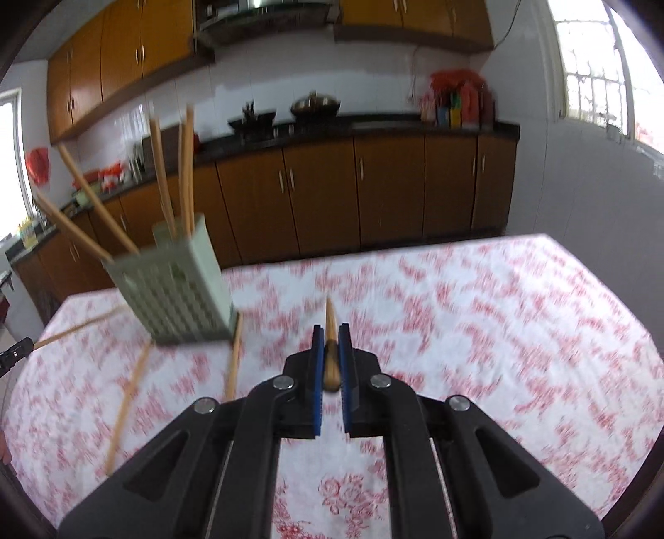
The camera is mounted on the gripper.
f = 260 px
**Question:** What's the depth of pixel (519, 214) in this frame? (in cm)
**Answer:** 140.3 centimeters.

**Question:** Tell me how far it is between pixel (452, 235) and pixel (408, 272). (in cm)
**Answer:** 145.1 centimeters.

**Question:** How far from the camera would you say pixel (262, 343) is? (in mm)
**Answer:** 283 millimeters.

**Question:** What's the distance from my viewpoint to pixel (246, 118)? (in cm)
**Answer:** 118.4 centimeters.

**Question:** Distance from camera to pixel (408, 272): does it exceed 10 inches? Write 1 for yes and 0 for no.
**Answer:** 1

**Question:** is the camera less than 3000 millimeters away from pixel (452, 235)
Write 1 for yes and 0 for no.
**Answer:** 1

